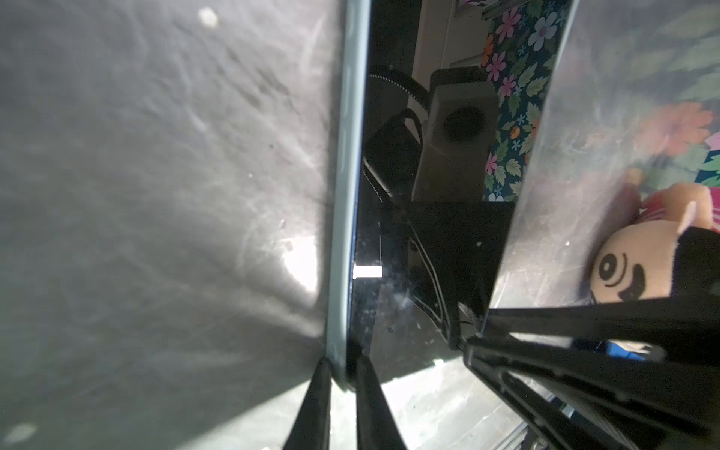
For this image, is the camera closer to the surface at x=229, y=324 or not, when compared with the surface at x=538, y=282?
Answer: Yes.
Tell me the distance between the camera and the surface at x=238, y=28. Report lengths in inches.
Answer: 2 inches.
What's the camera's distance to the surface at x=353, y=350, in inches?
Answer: 4 inches.
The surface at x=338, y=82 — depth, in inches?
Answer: 3 inches.
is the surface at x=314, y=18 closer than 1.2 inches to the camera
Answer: No.
